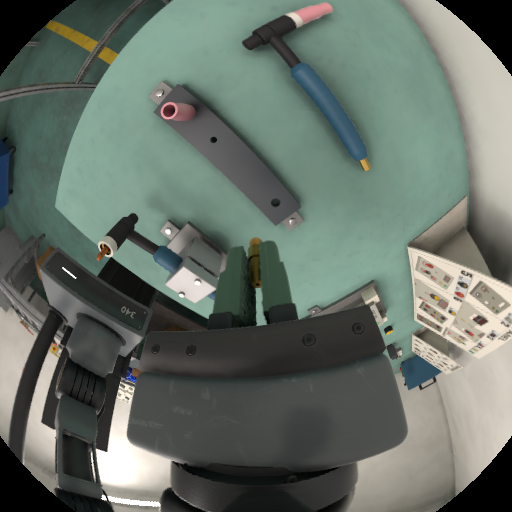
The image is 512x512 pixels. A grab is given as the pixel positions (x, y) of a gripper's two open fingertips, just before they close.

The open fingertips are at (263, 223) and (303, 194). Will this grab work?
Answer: No

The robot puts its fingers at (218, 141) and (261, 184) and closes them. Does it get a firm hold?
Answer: No

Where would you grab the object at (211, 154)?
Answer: [[218, 180], [259, 142]]

